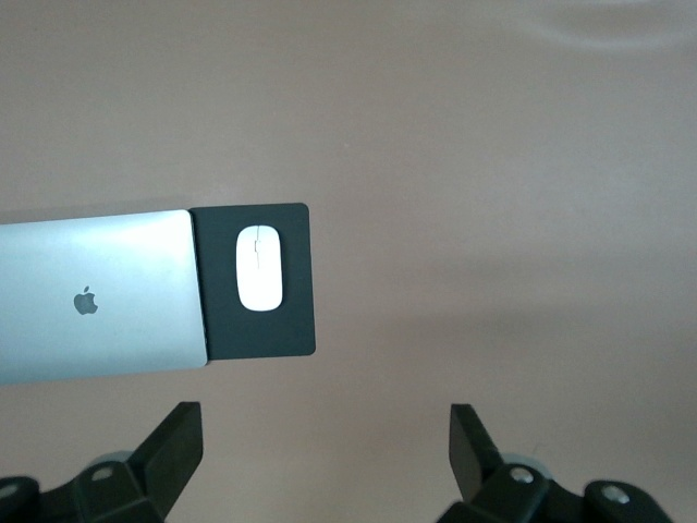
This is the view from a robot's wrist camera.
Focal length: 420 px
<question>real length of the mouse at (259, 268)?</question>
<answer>About 114 mm</answer>
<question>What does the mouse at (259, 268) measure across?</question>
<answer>About 59 mm</answer>
